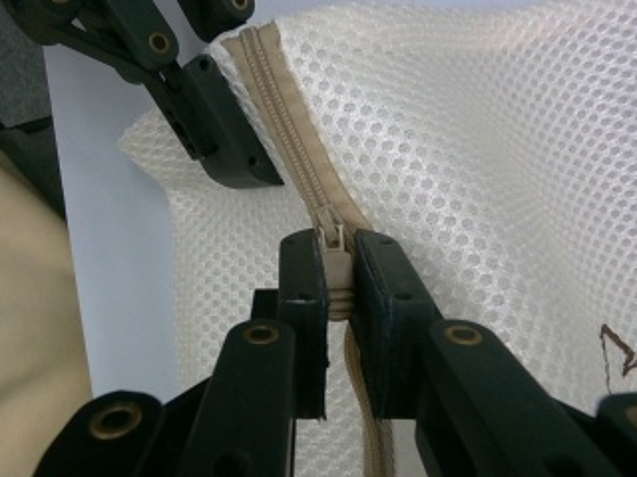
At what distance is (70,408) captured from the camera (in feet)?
0.657

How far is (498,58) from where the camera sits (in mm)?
164

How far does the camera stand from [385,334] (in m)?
0.075

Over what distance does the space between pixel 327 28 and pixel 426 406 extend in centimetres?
9.9

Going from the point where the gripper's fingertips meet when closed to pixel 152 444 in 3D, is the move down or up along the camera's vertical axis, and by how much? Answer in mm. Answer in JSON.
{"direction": "down", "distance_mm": 18}

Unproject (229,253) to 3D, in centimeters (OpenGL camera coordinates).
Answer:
(-3.2, -0.5, -15.5)

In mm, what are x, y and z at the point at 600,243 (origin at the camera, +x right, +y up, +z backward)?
(99, -2, -156)

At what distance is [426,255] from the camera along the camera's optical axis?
0.100 meters

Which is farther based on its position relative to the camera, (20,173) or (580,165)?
(20,173)

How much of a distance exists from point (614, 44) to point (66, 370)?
0.267 metres

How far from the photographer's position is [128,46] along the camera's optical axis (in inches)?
4.43

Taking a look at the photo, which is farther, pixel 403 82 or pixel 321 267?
pixel 403 82

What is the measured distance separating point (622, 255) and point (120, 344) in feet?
0.612

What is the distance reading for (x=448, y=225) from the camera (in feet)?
0.347

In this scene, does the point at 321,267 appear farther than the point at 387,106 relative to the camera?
No

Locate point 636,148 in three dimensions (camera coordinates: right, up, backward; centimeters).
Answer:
(11.1, 3.2, -15.6)

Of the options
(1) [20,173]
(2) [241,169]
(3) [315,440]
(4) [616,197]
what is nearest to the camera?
(3) [315,440]

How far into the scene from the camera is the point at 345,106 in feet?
0.388

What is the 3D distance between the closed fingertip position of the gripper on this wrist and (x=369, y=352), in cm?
3.4

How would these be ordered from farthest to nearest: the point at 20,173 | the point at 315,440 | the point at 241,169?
the point at 20,173
the point at 241,169
the point at 315,440

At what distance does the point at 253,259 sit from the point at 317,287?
7.3 cm

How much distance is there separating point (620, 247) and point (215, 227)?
0.470ft

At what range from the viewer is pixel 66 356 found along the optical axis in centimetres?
20.5

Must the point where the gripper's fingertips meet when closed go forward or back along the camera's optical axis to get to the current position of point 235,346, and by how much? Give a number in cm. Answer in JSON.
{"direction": "back", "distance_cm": 4.8}

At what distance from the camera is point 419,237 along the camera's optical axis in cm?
10.0

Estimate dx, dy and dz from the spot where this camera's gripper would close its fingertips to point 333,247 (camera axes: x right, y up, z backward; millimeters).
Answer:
(0, 4, 13)

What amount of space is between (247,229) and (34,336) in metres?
0.132
